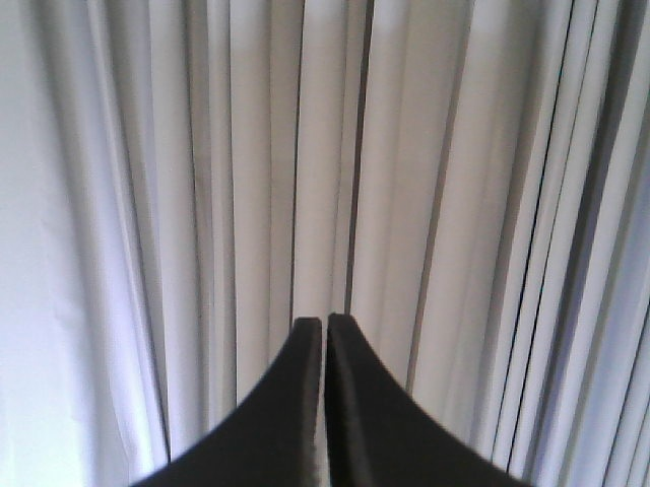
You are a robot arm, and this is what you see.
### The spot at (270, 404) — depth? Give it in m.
0.079 m

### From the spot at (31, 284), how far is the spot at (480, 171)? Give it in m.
0.704 m

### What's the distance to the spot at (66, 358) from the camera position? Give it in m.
0.778 m

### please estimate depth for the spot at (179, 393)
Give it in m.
0.886 m

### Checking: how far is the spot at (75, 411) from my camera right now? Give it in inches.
31.6 in

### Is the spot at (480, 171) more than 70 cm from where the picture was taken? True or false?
true

